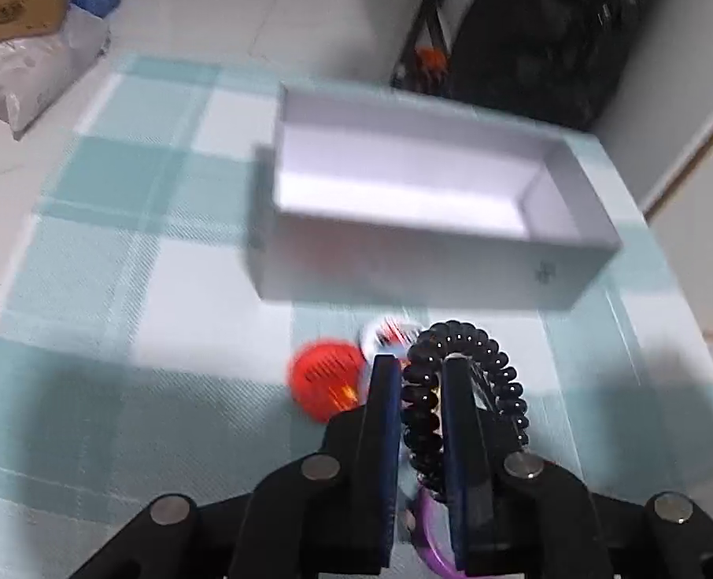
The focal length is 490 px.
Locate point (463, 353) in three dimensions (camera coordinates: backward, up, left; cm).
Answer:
(-13.9, -1.9, -3.1)

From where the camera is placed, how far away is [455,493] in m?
0.079

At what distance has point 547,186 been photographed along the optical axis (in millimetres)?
296

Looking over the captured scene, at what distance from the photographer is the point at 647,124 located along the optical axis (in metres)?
0.458

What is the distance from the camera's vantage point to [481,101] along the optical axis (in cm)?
56.8

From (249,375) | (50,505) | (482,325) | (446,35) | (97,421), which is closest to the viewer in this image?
(50,505)

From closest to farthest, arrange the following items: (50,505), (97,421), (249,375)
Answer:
(50,505)
(97,421)
(249,375)

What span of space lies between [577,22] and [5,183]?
950mm

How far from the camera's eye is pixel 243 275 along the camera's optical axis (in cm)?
24.0

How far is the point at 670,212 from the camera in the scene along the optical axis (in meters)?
0.476

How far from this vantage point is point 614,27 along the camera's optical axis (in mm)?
419

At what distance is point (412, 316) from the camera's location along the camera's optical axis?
0.249 meters

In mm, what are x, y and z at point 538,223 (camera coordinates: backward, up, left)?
(-303, 44, -120)

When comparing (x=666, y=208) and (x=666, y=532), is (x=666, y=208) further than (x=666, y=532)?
Yes

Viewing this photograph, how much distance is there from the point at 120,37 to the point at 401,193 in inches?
46.06

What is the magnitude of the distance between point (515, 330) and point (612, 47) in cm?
39.7

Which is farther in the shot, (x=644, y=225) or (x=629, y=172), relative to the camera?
(x=629, y=172)

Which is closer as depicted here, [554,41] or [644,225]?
[644,225]

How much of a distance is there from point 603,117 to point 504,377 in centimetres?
54.8

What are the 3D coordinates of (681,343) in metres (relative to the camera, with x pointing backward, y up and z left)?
(-0.281, -0.042, -0.223)

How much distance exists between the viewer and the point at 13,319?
0.189m

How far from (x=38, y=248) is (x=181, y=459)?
0.435 ft

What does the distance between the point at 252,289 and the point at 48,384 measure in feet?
0.364
